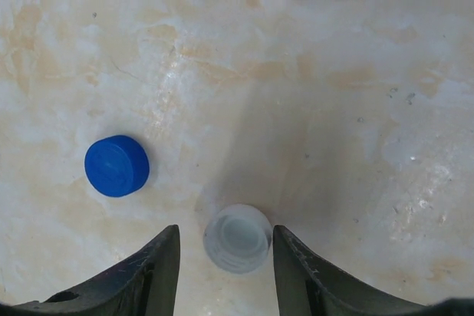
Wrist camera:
If the arm must stay on the far side of the white cap seen at <238, 238> from the blue cap seen at <116, 164>, which side of the white cap seen at <238, 238> should it be on, left or right?
[1] left [2] right
Answer:
2
To slip past the blue cap seen at <116, 164> without contact, should the gripper travel along the right or left part of the frame?
[1] right [2] left
Answer:
1
A curtain is raised over the photo from its bottom edge. Which of the blue cap seen at <116, 164> or the white cap seen at <238, 238> gets covered first?
[1] the blue cap [2] the white cap
Answer:
2
